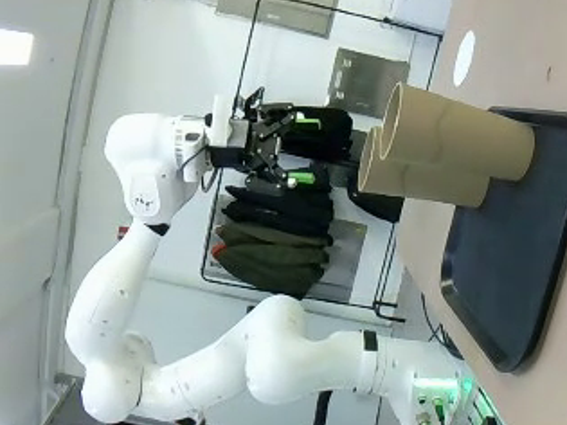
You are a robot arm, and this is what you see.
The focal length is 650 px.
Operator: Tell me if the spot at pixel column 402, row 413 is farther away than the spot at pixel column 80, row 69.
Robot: nope
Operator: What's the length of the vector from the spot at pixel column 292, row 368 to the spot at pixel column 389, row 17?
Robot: 11.7 feet
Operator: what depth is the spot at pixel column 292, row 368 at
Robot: 3.5 feet
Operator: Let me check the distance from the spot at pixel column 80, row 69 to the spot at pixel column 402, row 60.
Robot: 7.0 feet
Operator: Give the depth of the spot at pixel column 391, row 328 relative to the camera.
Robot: 15.1 feet
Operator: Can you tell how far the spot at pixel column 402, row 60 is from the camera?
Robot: 14.1 feet
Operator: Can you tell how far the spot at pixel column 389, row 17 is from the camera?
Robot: 13.7 feet
